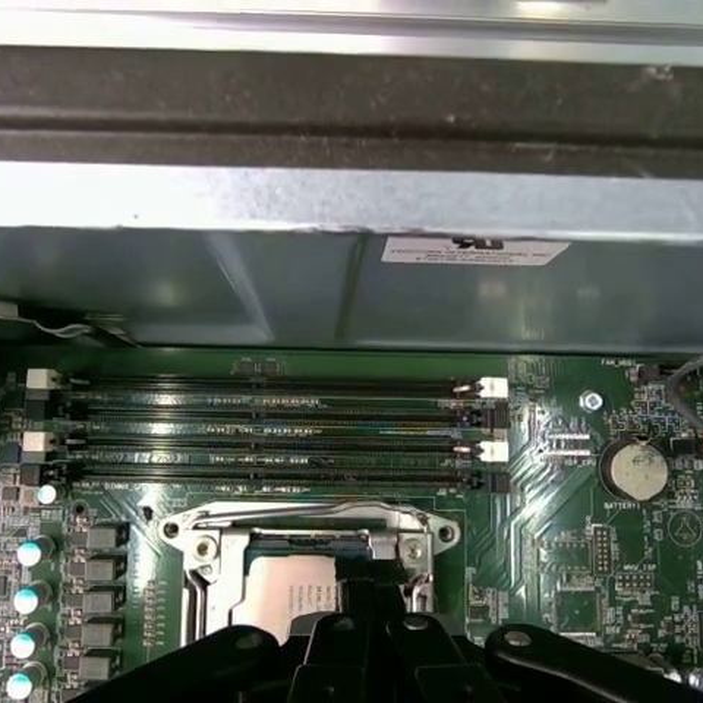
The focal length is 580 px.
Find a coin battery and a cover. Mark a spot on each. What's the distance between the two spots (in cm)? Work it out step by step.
Coin battery: at (634, 469), depth ≈ 19.8 cm
Cover: at (227, 555), depth ≈ 19.1 cm
Gap in the image plane ≈ 14.1 cm
Depth gap = 19.8 - 19.1 = 0.7 cm
Distance = √(gap in the image plane² + depth gap²) = √(14.1² + 0.7²) = 14.1 cm
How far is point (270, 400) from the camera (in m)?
0.202
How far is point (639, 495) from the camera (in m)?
0.197
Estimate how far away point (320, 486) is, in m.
0.199
